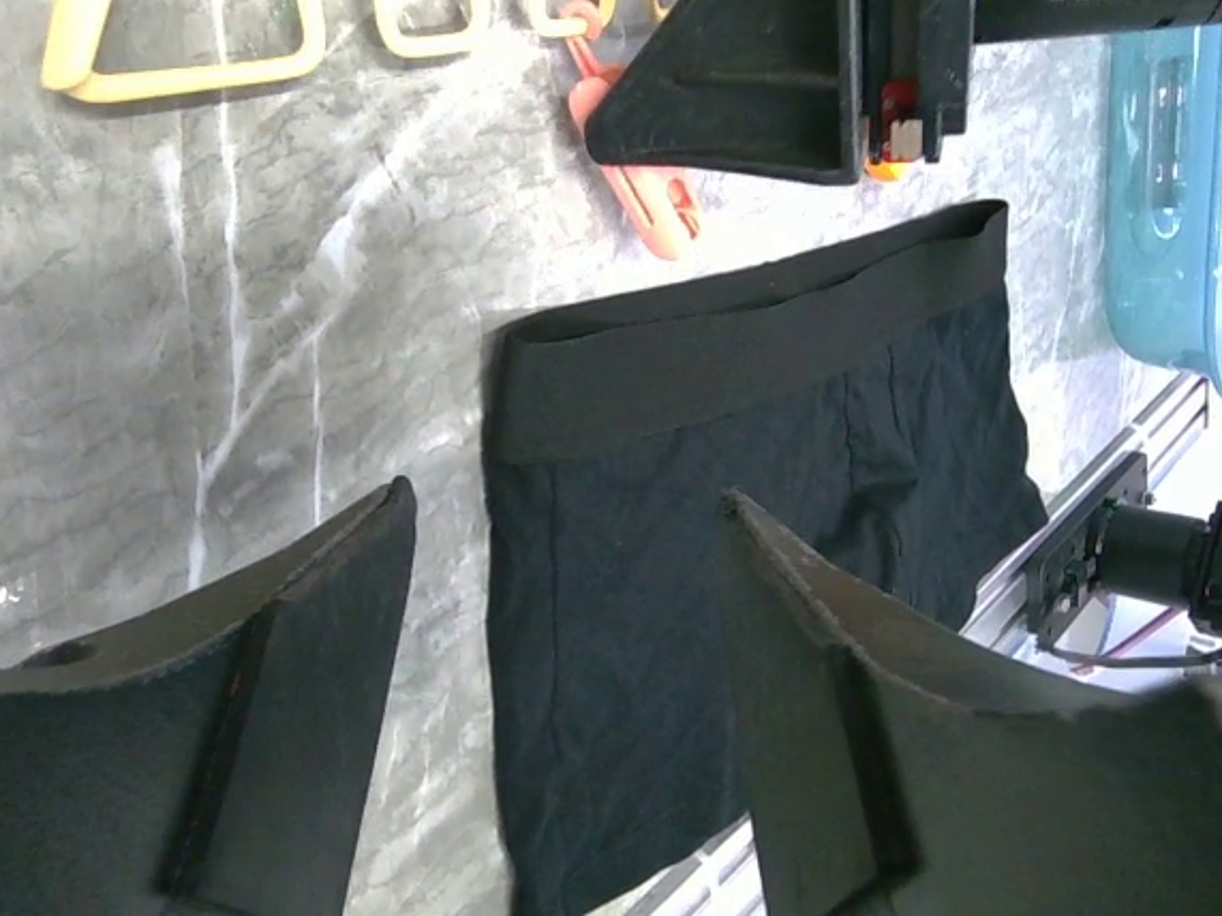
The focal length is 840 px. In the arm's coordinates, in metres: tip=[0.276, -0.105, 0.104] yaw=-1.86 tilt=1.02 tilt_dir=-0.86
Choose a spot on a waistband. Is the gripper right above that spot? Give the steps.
Waistband: at (596, 375)
Going straight down, the gripper lands at: (337, 450)
Offset right in the image ~ 0.080 m
Offset up in the image ~ 0.019 m
Image right, in the arm's axes = (cos(yaw), sin(yaw)) = (cos(-1.86), sin(-1.86)) = (-0.285, -0.958)
Image up, in the arm's axes = (-sin(yaw), cos(yaw)) = (0.958, -0.285)
Move = offset right * image right + offset up * image up = 0.080 * (-0.285, -0.958) + 0.019 * (0.958, -0.285) = (-0.005, -0.082) m
Target = tip + move = (0.276, -0.105) + (-0.005, -0.082) = (0.271, -0.187) m
Distance to move = sqrt((-0.005)**2 + (-0.082)**2) = 0.082 m
Lined up (within 0.02 m)? 0.082 >= 0.02, so no
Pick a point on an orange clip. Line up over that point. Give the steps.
Orange clip: at (653, 193)
Going straight down, the gripper lands at: (337, 450)
Offset right in the image ~ 0.096 m
Offset up in the image ~ 0.076 m
Image right, in the arm's axes = (cos(yaw), sin(yaw)) = (cos(-1.86), sin(-1.86)) = (-0.285, -0.958)
Image up, in the arm's axes = (-sin(yaw), cos(yaw)) = (0.958, -0.285)
Move = offset right * image right + offset up * image up = 0.096 * (-0.285, -0.958) + 0.076 * (0.958, -0.285) = (0.045, -0.114) m
Target = tip + move = (0.276, -0.105) + (0.045, -0.114) = (0.321, -0.219) m
Distance to move = sqrt(0.045**2 + (-0.114)**2) = 0.123 m
Lined up before moving (within 0.02 m)? 0.123 >= 0.02, so no
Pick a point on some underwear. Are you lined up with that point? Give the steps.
Underwear: at (829, 382)
Going straight down, the gripper lands at: (337, 450)
Offset right in the image ~ 0.215 m
Offset up in the image ~ 0.013 m
Image right, in the arm's axes = (cos(yaw), sin(yaw)) = (cos(-1.86), sin(-1.86)) = (-0.285, -0.958)
Image up, in the arm's axes = (-sin(yaw), cos(yaw)) = (0.958, -0.285)
Move = offset right * image right + offset up * image up = 0.215 * (-0.285, -0.958) + 0.013 * (0.958, -0.285) = (-0.049, -0.210) m
Target = tip + move = (0.276, -0.105) + (-0.049, -0.210) = (0.227, -0.315) m
Distance to move = sqrt((-0.049)**2 + (-0.210)**2) = 0.216 m
Lined up (within 0.02 m)? 0.216 >= 0.02, so no
